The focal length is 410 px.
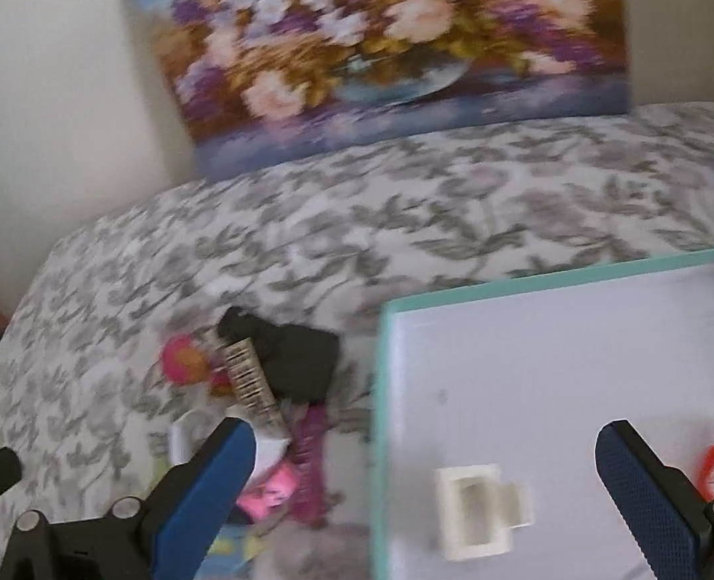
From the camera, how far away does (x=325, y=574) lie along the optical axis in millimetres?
202

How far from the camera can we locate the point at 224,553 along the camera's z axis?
0.209 m

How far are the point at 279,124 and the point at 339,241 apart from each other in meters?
0.222

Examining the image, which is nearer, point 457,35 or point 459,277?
point 459,277

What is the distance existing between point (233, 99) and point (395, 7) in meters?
0.235

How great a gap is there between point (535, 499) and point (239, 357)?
21.1cm

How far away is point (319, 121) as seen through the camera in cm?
48.7

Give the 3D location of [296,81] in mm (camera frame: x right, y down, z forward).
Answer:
(-82, -254, 455)

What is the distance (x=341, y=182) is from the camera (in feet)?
1.477

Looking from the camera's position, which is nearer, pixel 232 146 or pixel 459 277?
pixel 459 277

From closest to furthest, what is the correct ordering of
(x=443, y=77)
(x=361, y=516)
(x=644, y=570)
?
(x=644, y=570), (x=361, y=516), (x=443, y=77)

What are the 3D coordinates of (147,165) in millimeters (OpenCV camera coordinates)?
(-383, -221, 644)

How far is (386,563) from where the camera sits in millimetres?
177

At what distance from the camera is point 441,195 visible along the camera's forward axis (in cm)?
38.2

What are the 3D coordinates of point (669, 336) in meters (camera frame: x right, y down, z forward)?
(0.206, 0.031, 0.214)

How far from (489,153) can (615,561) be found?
15.27 inches

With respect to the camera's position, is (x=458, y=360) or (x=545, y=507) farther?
(x=458, y=360)

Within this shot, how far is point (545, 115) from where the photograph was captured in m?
0.419

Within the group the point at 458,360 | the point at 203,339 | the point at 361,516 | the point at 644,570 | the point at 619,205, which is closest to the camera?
the point at 644,570

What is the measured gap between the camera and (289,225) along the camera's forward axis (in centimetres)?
43.0

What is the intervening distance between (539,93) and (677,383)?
35.9 centimetres

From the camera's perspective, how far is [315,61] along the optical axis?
43.5 cm

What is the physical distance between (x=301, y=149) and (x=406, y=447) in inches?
16.11
